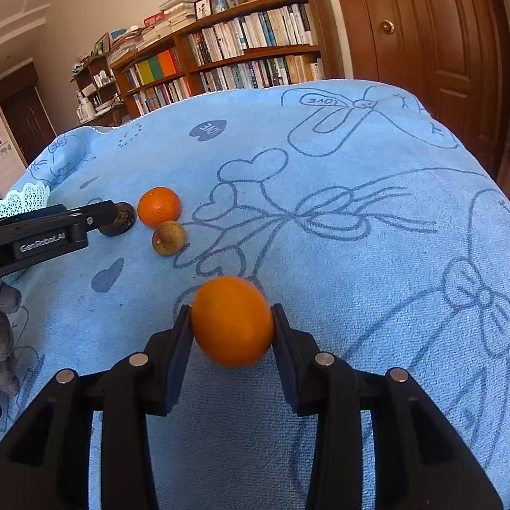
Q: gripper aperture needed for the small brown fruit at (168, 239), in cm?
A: 2.8cm
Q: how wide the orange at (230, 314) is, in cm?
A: 3.4cm
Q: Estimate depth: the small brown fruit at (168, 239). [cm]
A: 18.7cm
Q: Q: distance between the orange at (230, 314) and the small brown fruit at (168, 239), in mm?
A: 105mm
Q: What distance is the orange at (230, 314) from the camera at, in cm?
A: 9.9cm
